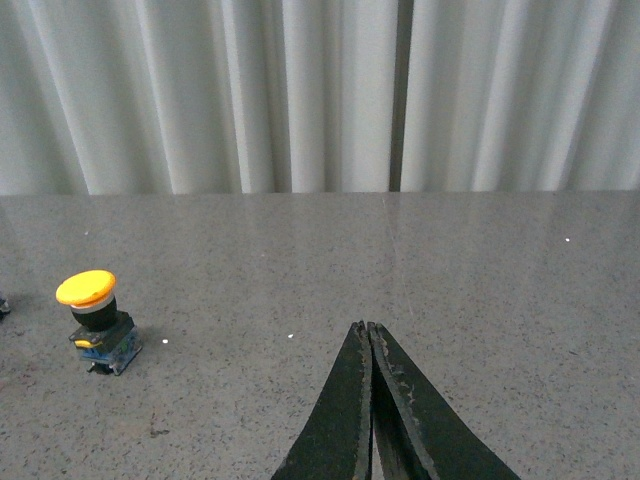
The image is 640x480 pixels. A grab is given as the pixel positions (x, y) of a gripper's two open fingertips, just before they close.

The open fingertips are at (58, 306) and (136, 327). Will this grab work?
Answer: Yes

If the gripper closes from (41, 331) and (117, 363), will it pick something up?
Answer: No

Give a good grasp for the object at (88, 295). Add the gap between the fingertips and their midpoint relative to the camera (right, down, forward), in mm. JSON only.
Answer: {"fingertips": [[63, 352], [126, 285]], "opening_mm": 78, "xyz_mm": [-168, 54, 300]}

